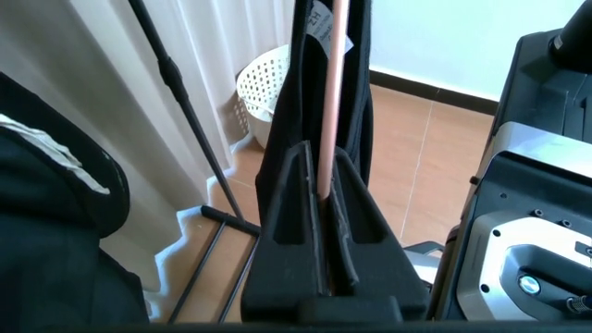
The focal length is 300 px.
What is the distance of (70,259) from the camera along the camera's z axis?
361mm

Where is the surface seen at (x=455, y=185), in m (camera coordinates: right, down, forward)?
(0.709, 0.083, 1.290)

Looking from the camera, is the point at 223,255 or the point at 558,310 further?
the point at 223,255

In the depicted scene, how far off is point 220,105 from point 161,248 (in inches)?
23.69

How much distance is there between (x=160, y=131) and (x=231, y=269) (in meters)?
0.597

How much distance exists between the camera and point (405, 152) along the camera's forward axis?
141.1 centimetres

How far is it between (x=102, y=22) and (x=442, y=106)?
1.498m

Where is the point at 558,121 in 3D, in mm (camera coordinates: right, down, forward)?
(330, -55, 366)

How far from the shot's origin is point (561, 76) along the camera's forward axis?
0.395 m

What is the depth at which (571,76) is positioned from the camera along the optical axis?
1.287ft

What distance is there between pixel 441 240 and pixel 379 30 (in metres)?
0.997

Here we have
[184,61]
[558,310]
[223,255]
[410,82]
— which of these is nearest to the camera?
[558,310]

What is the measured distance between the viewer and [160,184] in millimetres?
1047

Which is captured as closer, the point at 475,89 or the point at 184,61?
the point at 184,61

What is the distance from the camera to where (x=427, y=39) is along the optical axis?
135.3 centimetres

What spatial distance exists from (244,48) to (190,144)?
38.9cm

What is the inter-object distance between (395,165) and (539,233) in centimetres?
109.5

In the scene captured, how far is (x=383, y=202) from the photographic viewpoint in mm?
1277

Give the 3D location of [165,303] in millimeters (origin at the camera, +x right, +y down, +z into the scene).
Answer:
(-468, 510, 1104)

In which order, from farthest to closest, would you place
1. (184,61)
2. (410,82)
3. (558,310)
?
(410,82) → (184,61) → (558,310)

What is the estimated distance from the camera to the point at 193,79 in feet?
3.004

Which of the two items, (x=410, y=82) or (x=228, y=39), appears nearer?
(x=228, y=39)

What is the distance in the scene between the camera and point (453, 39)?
1.293m
